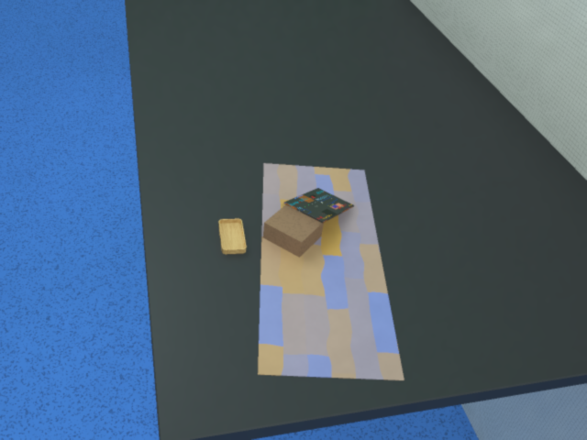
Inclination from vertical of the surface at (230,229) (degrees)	90
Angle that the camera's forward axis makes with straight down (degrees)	50
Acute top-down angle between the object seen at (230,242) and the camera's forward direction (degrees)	15
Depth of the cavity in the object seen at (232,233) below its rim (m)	0.008
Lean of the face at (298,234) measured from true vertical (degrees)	89
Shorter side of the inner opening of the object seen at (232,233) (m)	0.038
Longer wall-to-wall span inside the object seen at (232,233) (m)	0.078
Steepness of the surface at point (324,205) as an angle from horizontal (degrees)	17
